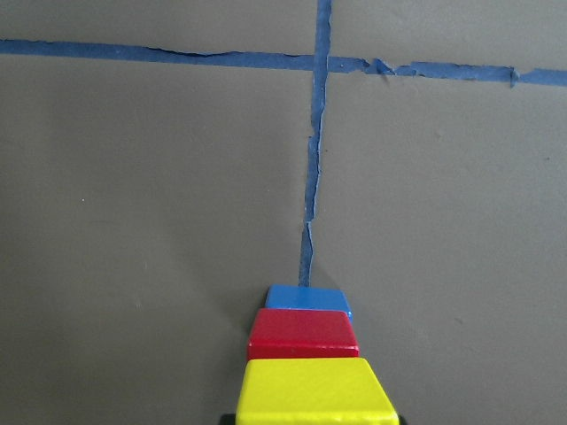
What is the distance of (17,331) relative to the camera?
28.7 cm

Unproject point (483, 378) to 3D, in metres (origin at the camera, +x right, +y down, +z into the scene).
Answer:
(0.136, 0.112, 0.281)

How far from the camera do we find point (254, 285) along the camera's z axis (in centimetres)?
28.1

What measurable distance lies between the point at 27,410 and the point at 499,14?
16.51 inches

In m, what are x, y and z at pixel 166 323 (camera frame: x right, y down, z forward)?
(-0.081, 0.075, 0.284)

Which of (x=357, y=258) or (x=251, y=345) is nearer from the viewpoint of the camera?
(x=251, y=345)

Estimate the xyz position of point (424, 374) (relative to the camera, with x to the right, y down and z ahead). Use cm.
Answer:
(9.6, 10.9, 28.2)

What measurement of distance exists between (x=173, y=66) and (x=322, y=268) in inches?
6.57

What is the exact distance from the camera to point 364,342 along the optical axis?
11.08 inches

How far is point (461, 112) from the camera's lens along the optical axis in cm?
26.9

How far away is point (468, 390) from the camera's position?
28.2 cm

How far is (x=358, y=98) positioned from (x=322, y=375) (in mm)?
182

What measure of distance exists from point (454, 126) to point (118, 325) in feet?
0.866

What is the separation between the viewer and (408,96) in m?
0.269

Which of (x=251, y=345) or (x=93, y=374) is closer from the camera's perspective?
(x=251, y=345)

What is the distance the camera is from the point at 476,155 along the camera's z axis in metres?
0.271

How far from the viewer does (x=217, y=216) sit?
27.8 cm

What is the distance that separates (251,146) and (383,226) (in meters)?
0.103

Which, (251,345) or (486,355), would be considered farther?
(486,355)

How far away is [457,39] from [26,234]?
31.6cm

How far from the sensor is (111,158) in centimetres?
27.7
